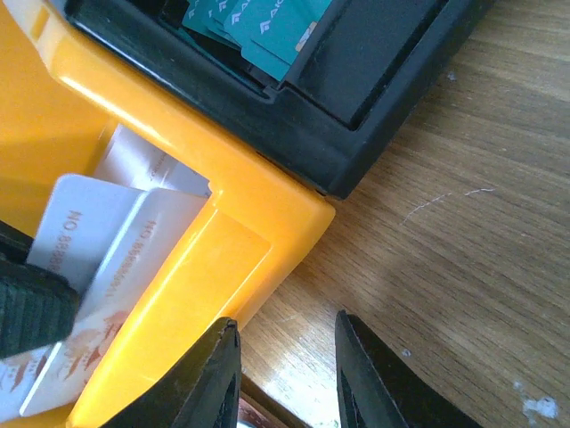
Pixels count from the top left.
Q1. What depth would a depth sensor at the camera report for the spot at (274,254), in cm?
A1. 8.5

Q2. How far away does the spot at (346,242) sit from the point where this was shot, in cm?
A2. 11.3

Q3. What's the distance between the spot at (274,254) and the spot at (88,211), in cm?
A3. 4.8

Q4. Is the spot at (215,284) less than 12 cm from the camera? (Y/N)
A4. Y.

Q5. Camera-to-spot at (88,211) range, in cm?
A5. 8.6

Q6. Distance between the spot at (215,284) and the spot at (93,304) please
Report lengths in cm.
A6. 3.9

